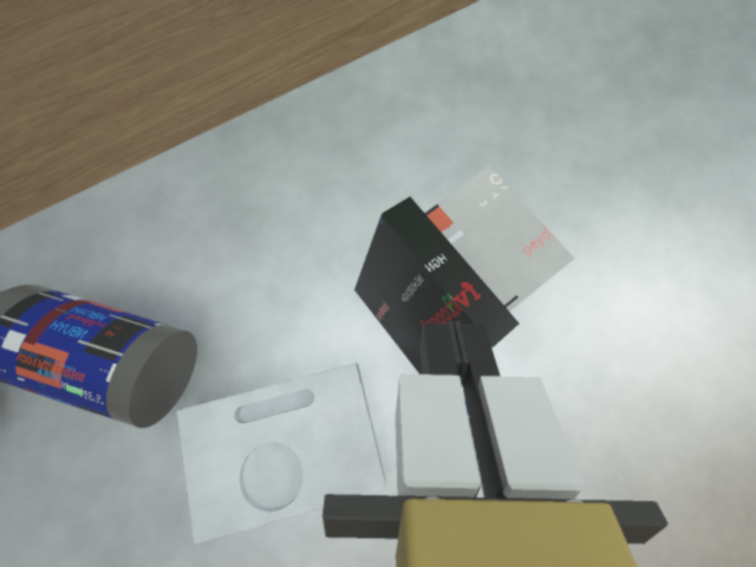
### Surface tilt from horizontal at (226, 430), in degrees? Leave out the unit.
0

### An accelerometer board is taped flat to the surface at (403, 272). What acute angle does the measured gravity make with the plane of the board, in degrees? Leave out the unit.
13

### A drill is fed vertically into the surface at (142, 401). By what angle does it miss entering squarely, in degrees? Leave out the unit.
90

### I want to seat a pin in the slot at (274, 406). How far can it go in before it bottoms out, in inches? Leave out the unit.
0.4

